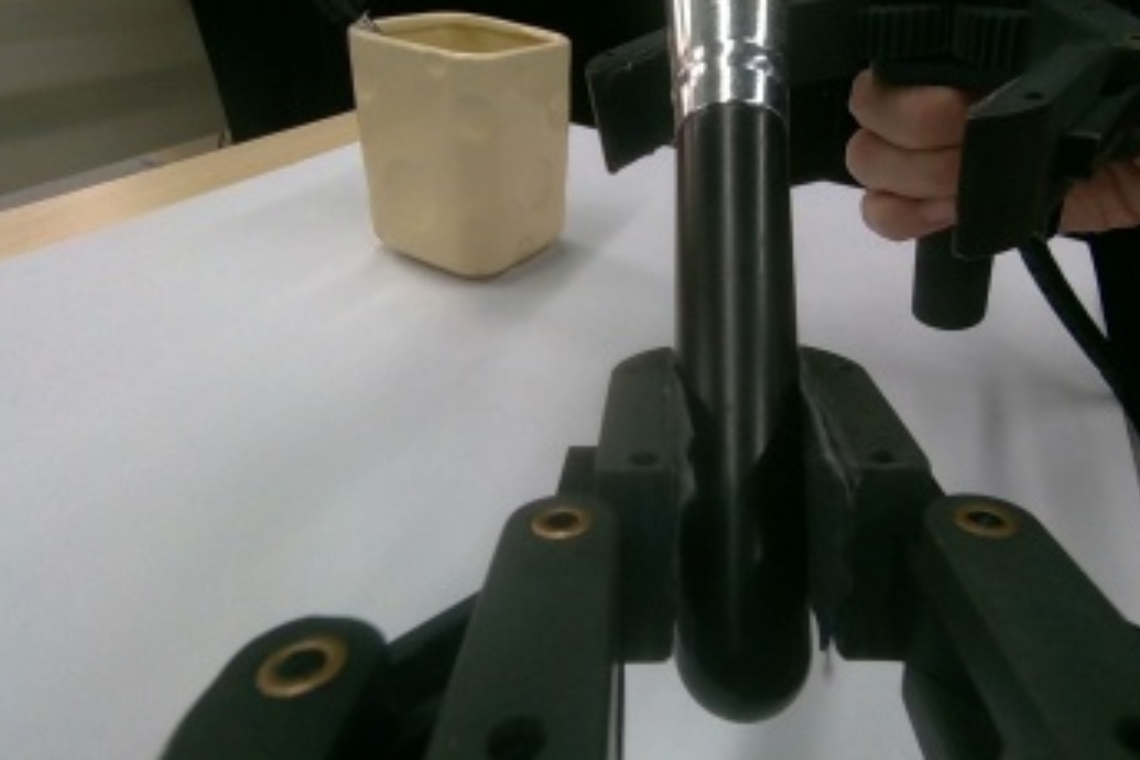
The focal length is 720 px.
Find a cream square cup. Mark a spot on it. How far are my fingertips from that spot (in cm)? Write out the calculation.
Where the fingertips would meet: pixel (726, 411), depth ≈ 11.4 cm
Cream square cup: pixel (460, 90), depth ≈ 30.2 cm
Ahead = object depth - fingertip depth = 30.2 - 11.4 = 18.8 cm
Right of the fingertips ≈ -9.6 cm
Down from the fingertips ≈ -12.3 cm
Straight-line distance = √(ahead² + right² + down²) = √(18.8² + (-9.6)² + (-12.3)²) = 24.4 cm
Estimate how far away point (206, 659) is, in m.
0.18
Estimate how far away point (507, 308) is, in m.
0.34
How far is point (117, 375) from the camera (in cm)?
27.1
